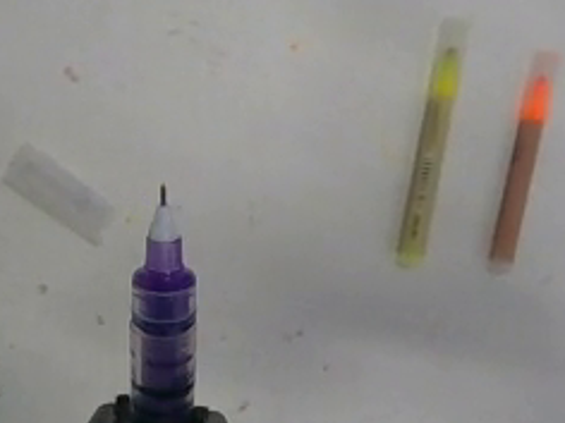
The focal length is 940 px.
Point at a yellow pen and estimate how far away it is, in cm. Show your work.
Pixel: (444, 82)
Endpoints: (407, 267), (457, 21)
Size in the image = sqrt((457 - 407)**2 + (267 - 21)**2) = 251 px
Actual size ~ 12.3 cm
Distance = focal length * actual size / size in the image = 940 * 12.3 / 251 = 46.1 cm
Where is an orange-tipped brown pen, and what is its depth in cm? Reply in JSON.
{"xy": [539, 77], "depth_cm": 48.8}
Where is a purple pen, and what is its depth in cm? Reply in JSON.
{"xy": [163, 333], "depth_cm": 13.4}
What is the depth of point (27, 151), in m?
0.321
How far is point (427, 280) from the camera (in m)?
0.449
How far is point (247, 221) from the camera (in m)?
0.381
